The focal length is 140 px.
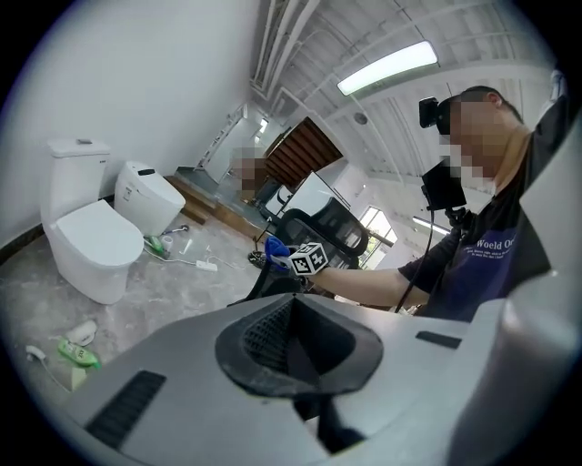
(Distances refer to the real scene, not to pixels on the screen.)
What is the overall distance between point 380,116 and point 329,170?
6.361 feet

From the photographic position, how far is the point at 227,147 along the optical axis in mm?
3363

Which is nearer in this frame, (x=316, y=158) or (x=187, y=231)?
(x=187, y=231)

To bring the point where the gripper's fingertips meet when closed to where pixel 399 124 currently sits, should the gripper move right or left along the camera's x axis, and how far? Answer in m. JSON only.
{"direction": "right", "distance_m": 1.506}

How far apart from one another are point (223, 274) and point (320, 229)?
4.059 ft

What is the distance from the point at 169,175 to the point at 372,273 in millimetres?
2949

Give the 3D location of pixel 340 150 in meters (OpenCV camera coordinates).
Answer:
(1.050, -1.749, 2.759)

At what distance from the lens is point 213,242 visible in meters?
1.686

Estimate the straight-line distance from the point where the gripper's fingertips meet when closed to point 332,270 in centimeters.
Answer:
31.1

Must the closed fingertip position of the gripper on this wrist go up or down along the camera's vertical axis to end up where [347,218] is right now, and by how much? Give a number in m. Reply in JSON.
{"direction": "up", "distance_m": 0.104}

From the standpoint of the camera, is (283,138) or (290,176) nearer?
(283,138)

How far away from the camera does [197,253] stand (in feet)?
4.327

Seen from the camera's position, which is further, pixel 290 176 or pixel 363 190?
pixel 290 176

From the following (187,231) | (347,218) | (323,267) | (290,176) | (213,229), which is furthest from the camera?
(290,176)

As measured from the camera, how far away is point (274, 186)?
13.575 ft

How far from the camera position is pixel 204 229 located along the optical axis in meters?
1.771

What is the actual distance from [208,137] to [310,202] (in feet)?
8.330

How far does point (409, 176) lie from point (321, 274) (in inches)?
118.45

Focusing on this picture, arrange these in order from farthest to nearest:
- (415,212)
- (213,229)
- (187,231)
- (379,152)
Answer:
(415,212), (379,152), (213,229), (187,231)

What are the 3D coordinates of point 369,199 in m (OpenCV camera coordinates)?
(1.974, -0.758, 3.284)

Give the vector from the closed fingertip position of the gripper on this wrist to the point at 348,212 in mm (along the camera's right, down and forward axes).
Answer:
(270, -136, 555)

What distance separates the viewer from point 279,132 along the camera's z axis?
3.886m

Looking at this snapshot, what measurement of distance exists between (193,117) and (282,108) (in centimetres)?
212.6

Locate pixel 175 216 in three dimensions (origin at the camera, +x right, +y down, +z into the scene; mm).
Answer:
(-1127, -122, 1080)

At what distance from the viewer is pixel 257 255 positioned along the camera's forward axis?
2.078m

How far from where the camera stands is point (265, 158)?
3831mm

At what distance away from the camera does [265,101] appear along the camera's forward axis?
8.500 feet
